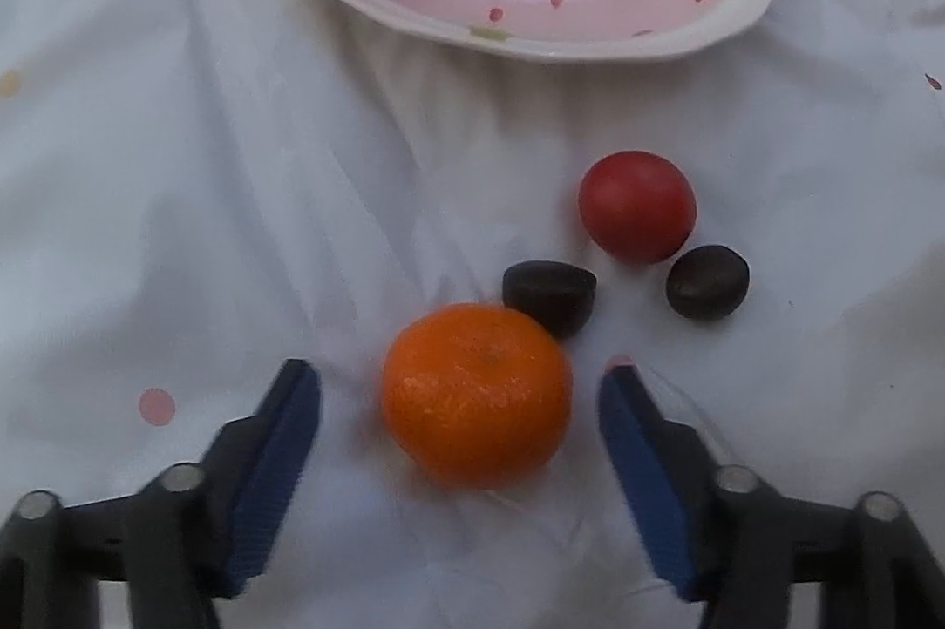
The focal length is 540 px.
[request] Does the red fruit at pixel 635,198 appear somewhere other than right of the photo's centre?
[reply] No.
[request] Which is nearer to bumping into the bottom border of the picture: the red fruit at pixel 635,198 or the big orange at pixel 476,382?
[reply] The big orange.
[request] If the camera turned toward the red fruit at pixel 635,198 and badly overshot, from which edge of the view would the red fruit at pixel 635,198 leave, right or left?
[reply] Left.
